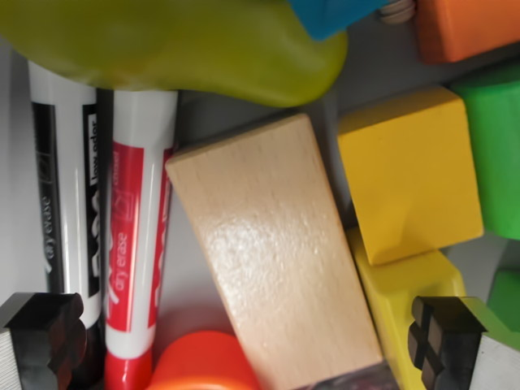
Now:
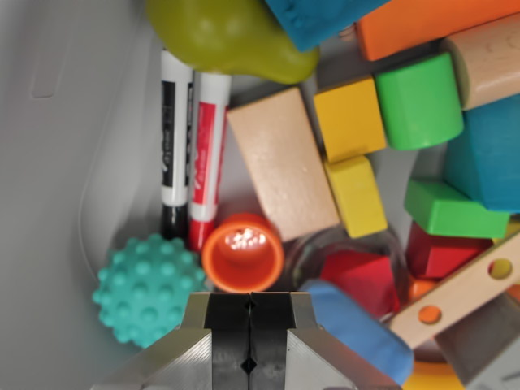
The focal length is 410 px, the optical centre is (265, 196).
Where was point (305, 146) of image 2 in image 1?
[319, 228]
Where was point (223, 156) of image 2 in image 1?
[167, 236]
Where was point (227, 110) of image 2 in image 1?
[167, 158]
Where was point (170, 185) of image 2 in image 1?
hidden
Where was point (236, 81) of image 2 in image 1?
[185, 101]
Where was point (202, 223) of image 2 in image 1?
[128, 362]
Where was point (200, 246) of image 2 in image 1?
out of view
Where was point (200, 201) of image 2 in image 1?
[121, 326]
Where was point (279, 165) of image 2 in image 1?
[270, 262]
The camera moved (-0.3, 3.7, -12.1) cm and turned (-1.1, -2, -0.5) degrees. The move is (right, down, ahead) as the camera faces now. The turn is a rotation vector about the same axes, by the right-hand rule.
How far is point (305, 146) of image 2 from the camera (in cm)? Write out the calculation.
Match in image 1: (319, 228)
Lens distortion: small
Corrected for the turn = (319, 228) rotated by (1.1, 2, 0.5) degrees = (333, 221)
Shift in y = 221 - 146 = 75 px
Pixels from centre = 221 - 196 = 25 px
Depth = (focal length * move down - pixels from centre * move ahead) / shift = (410 * 3.7 - 25 * (-12.1)) / 75 = (1517 - (-302.5)) / 75 = 1819.5 / 75 = 24.3 cm
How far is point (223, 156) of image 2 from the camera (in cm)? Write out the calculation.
Match in image 1: (167, 236)
Lens distortion: small
Corrected for the turn = (167, 236) rotated by (1.1, 2, 0.5) degrees = (182, 227)
Shift in y = 227 - 156 = 71 px
Pixels from centre = 227 - 196 = 31 px
Depth = (focal length * move down - pixels from centre * move ahead) / shift = (410 * 3.7 - 31 * (-12.1)) / 71 = (1517 - (-375.1)) / 71 = 1892.1 / 71 = 26.6 cm
